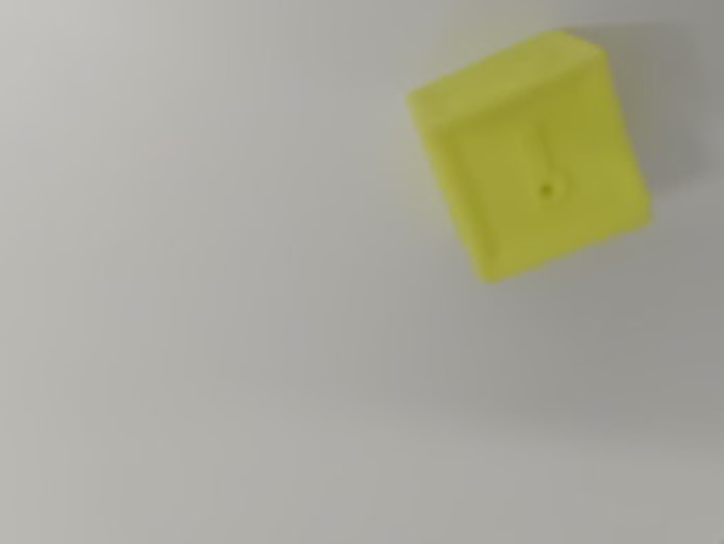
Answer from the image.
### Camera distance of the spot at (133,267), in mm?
Roughly 369 millimetres.

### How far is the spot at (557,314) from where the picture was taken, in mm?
Roughly 382 millimetres.

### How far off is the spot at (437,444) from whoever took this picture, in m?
Roughly 0.39 metres.

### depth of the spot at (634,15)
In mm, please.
Roughly 353 millimetres.

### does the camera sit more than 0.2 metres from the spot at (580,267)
Yep.

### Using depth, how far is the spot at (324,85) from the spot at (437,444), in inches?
Roughly 5 inches.

